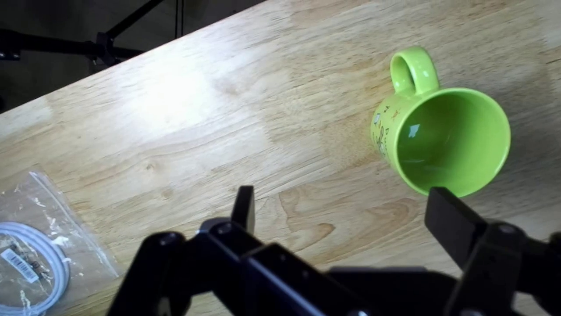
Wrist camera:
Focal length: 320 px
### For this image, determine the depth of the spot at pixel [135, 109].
about 34.9 centimetres

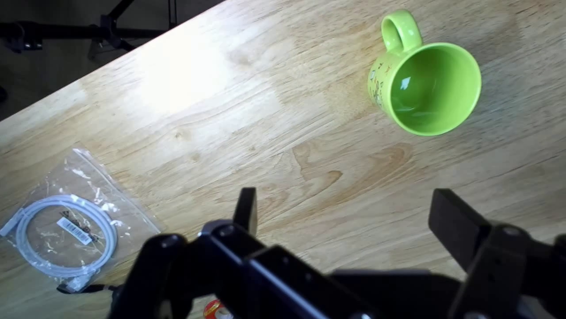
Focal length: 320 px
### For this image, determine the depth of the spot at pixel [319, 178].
about 43.8 centimetres

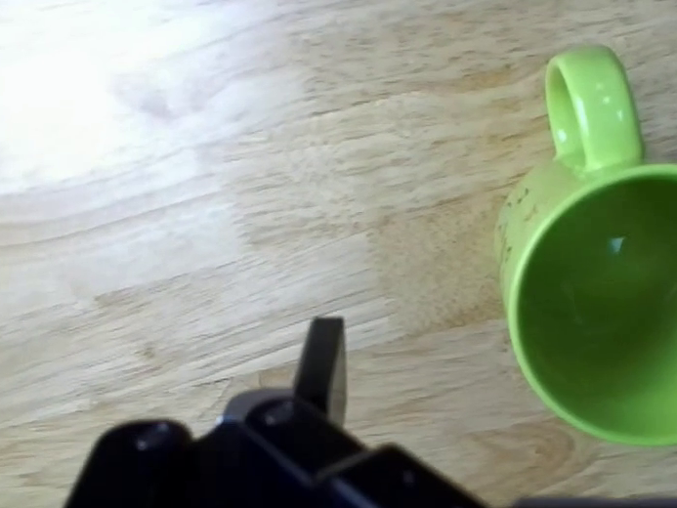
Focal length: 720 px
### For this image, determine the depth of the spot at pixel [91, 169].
about 31.9 centimetres

